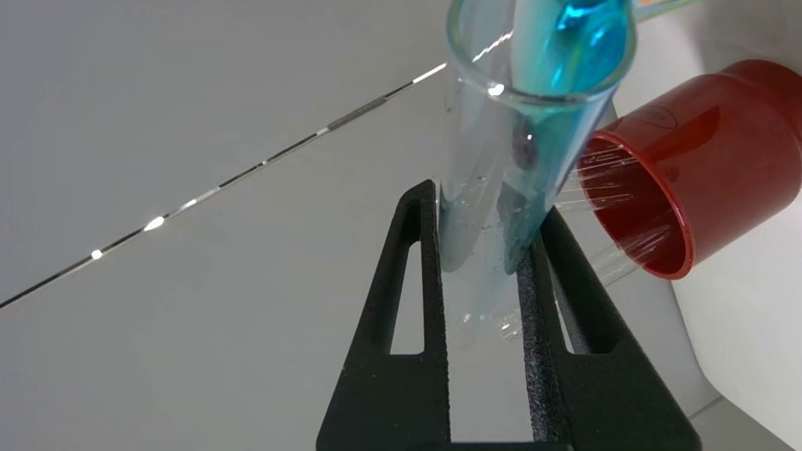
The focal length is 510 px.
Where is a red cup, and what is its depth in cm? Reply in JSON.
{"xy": [730, 140], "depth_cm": 21.7}
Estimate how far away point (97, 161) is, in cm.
31.9
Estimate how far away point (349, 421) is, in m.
0.071
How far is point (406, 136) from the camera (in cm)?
36.1
